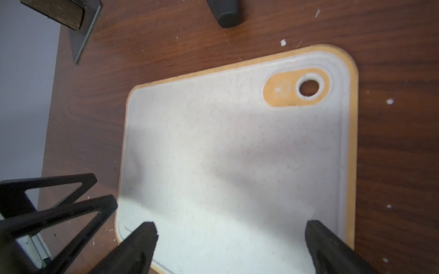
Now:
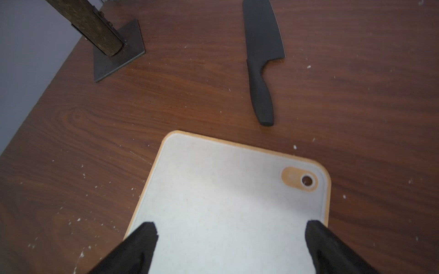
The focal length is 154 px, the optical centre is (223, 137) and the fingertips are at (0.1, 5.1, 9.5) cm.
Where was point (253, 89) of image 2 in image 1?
out of view
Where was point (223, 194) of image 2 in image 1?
[191, 147]
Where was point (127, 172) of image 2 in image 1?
[110, 146]
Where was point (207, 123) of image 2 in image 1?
[164, 61]
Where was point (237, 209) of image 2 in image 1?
[210, 161]
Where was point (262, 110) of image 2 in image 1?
[215, 2]
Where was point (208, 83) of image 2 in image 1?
[160, 6]
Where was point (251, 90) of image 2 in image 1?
out of view
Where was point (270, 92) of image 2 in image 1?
out of view
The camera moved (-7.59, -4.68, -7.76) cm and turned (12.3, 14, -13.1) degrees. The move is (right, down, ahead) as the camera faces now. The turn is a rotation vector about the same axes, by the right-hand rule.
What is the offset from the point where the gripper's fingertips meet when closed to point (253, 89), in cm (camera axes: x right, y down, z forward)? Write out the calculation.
Same point in image 1: out of view, so can't triangulate
Depth by eye ≈ 26.3 cm
Right of the camera ≈ 5.2 cm
Down from the camera ≈ -7.6 cm
Offset = (right, down, depth) − fingertips = (5.2, -7.6, 26.3) − (0.1, 5.1, 9.5) = (5.1, -12.7, 16.8) cm
Would closing now pinch that exact spot? no
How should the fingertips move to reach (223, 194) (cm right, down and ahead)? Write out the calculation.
Same point in image 1: (191, 147)
Lens distortion: small
Without the rotation = (191, 147) rotated by (-12.3, -14, 13.1) degrees = (141, 170)
Shift in x = 141 − 223 = -82 px
Pixels from centre = 141 − 223 = -82 px
Depth = (focal length × move right − pixels from centre × move ahead) ÷ shift = (154 × (-7.59) − (-82) × (-7.76)) ÷ (-82) = (-1168.86 − 636.32) ÷ (-82) = -1805.18 ÷ (-82) = 22.0 cm
Right of the camera ≈ 0.0 cm
Down from the camera ≈ 7.7 cm
Offset = (right, down, depth) − fingertips = (0.0, 7.7, 22.0) − (0.1, 5.1, 9.5) = (-0.1, 2.6, 12.5) cm
Would closing now pinch that exact spot? no
